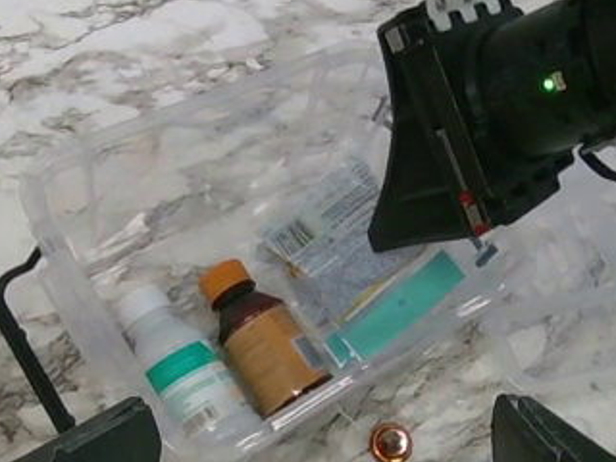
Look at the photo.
Q1. Is the brown bottle near (272, 357) less than 2 cm wide?
A1. nope

Q2. Using the wrist camera's axes, express the position of the white bottle near (195, 385) relative to the brown bottle near (272, 357) as left/right, up/down and forward/back distances. [cm]
A2. left 3.8 cm, then down 1.4 cm, then back 2.0 cm

